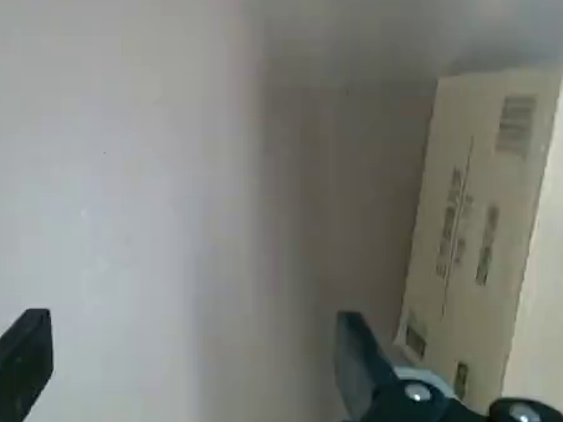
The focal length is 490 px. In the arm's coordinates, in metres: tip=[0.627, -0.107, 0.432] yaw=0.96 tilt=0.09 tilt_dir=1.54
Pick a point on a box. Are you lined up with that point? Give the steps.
Box: pixel (510, 314)
Spot straight below the gripper: (193, 177)
Gap right in the picture ≈ 0.270 m
Gap up in the picture ≈ -0.101 m
Picture right, in the arm's axes = (cos(yaw), sin(yaw)) = (cos(0.96), sin(0.96)) = (0.574, 0.819)
Picture up, in the arm's axes = (-sin(yaw), cos(yaw)) = (-0.819, 0.574)
Move = gap right × picture right + gap up × picture up = 0.270 × (0.574, 0.819) + (-0.101) × (-0.819, 0.574) = (0.238, 0.163) m
Target = tip + move = (0.627, -0.107) + (0.238, 0.163) = (0.865, 0.056) m
Distance to move = √(0.238² + 0.163²) = 0.288 m
Lined up (within 0.02 m)? 0.288 ≥ 0.02, so no
